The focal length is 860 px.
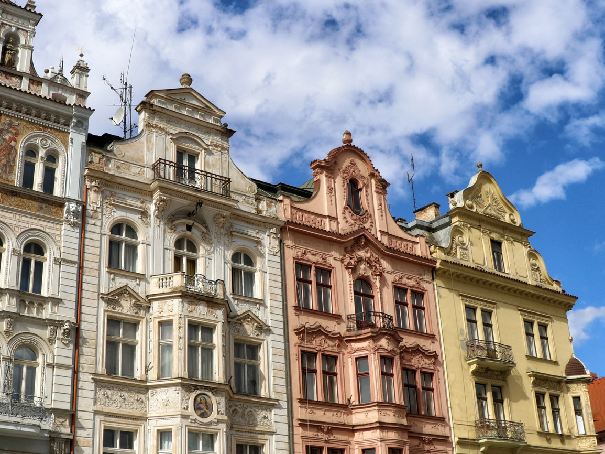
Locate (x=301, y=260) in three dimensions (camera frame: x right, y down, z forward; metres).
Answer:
(-0.06, 1.45, 37.51)

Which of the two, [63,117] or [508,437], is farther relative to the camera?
[508,437]

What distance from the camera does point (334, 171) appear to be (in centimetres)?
4073

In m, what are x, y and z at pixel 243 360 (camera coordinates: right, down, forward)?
(-2.33, 5.24, 33.74)

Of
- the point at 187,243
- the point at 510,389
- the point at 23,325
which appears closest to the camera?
the point at 23,325

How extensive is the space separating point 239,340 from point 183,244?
14.6 ft

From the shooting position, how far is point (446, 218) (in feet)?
149

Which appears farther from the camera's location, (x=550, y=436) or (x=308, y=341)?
(x=550, y=436)

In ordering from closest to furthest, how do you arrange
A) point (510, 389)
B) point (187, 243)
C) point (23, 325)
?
point (23, 325) < point (187, 243) < point (510, 389)

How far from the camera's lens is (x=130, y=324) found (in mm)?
31360

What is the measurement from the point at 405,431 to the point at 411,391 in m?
2.86

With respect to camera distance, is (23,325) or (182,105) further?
(182,105)

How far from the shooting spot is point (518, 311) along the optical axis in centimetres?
4538

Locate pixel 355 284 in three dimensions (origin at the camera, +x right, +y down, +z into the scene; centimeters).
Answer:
(237, 257, 3893)

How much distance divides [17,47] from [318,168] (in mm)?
14610

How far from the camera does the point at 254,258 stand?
36.2 meters

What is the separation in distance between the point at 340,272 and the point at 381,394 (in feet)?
19.5

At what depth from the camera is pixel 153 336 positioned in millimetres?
31039

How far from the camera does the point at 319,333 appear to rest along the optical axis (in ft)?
120

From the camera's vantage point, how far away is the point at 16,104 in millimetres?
31278

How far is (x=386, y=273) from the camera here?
40046mm

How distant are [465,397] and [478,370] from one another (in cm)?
158

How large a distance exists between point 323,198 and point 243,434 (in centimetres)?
1227
